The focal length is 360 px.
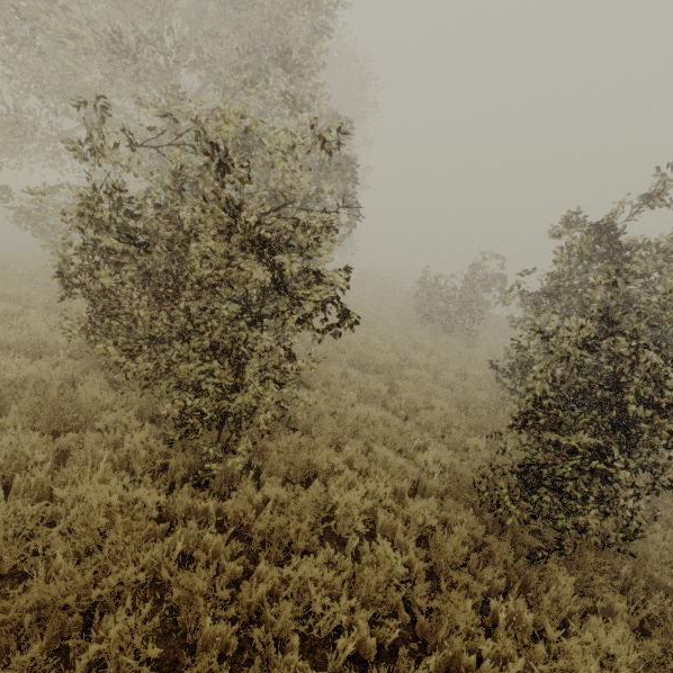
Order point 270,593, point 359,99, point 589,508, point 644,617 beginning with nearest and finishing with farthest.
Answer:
1. point 270,593
2. point 589,508
3. point 644,617
4. point 359,99

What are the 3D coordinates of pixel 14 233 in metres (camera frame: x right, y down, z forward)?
(-14.31, -4.55, 16.14)

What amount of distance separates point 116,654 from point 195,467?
232 centimetres

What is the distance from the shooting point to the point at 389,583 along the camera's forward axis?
4.03 metres

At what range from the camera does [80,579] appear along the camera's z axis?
284 cm

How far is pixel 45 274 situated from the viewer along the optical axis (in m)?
10.7

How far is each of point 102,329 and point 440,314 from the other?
51.0ft

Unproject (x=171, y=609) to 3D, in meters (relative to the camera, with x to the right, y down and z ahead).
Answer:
(-1.55, 2.58, 3.35)

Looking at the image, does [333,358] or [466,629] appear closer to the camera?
[466,629]

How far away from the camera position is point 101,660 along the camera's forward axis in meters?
2.87

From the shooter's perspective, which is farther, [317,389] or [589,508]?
[317,389]

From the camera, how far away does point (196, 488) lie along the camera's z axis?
483 centimetres

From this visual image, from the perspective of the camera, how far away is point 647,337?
5577 millimetres

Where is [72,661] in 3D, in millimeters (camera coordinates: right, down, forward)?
(-1981, 2442, 2663)

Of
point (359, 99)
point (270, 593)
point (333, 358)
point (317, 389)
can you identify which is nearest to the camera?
point (270, 593)

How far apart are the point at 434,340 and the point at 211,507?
1254 centimetres

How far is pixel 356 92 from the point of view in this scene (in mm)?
22427

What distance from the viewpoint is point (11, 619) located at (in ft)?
9.16

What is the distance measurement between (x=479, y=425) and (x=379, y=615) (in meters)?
5.06

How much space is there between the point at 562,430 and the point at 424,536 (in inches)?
94.2

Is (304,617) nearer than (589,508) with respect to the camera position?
Yes
